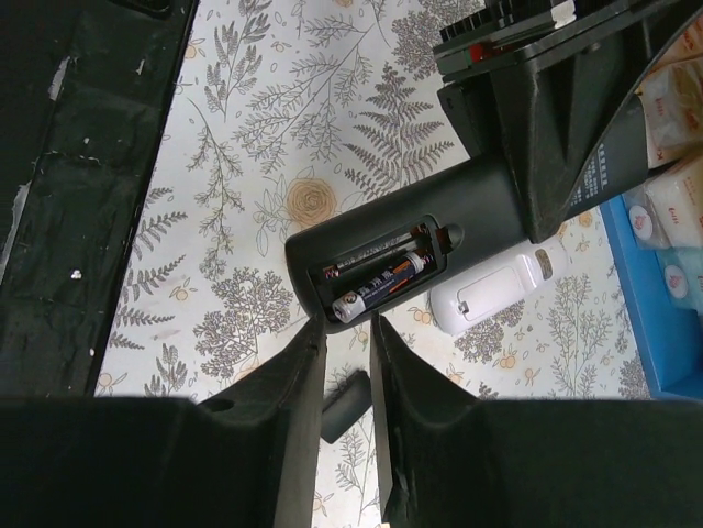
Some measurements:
Operator: From the camera's point of view, is point (258, 75) more than 50 cm away?
Robot: no
Operator: depth of point (99, 191)
Use cm. Number only.
Robot: 28.8
Operator: Estimate the distance between the camera and point (335, 235). Use cm. Number only.
Robot: 17.4
Operator: Which sits further from the lens, point (387, 425) or point (276, 298)?
Robot: point (276, 298)
Operator: Which of the two, point (315, 20) or point (299, 394), is further from the camera?
Robot: point (315, 20)
Operator: Quick check: how far is point (335, 235) from point (299, 394) (cm)? Number only.
Robot: 9.7
Operator: What is the Euclidean distance between point (387, 425) and point (276, 298) (cm)? Number only.
Robot: 24.1
